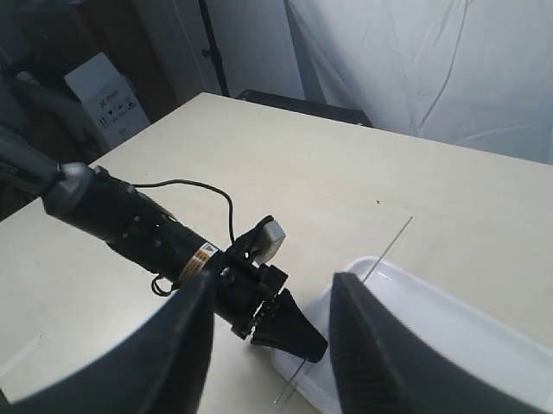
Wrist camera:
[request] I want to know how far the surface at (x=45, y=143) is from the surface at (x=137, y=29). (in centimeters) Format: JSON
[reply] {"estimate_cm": 64.1}
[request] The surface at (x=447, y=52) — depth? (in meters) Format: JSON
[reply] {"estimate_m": 0.784}
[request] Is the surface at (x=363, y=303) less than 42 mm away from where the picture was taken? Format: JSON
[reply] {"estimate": false}
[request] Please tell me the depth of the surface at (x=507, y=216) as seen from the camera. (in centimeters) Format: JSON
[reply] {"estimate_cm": 57.6}
